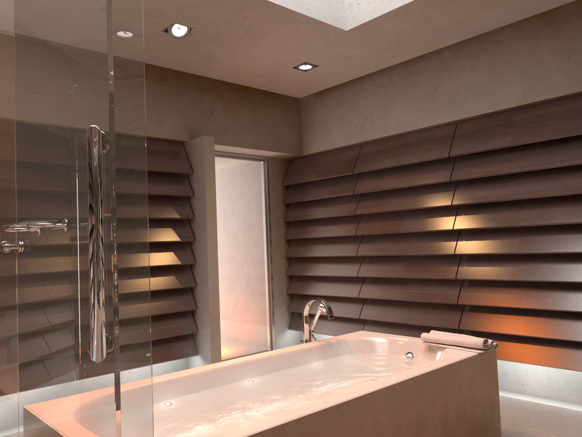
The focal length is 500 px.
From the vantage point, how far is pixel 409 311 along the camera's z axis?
4229mm

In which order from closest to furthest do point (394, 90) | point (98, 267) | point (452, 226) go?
1. point (98, 267)
2. point (452, 226)
3. point (394, 90)

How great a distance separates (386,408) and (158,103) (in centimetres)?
313

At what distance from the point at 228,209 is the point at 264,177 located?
0.58 meters

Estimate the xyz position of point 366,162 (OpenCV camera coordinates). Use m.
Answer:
(0.69, -0.51, 4.57)

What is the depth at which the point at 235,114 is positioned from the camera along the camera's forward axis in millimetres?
4693

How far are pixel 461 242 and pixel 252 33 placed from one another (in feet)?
7.16

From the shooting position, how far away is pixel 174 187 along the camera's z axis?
4.16 meters

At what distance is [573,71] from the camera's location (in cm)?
333

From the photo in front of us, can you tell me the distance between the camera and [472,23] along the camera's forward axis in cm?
337

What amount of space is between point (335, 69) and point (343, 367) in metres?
2.50

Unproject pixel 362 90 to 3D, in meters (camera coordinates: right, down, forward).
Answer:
(0.66, -1.18, 4.65)

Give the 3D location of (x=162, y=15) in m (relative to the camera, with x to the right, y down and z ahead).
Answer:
(-0.78, -1.24, 3.07)

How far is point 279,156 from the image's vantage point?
206 inches

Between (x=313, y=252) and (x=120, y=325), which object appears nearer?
(x=120, y=325)

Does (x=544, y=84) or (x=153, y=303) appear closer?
(x=544, y=84)

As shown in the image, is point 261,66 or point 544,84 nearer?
point 544,84

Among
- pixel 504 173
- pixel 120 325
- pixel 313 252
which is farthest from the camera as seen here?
pixel 313 252

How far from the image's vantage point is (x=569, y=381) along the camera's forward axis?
343 cm

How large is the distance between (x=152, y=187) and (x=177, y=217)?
0.32m

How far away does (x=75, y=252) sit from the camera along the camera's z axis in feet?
2.97

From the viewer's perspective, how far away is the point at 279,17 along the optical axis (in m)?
3.17

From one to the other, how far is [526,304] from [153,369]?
288 centimetres
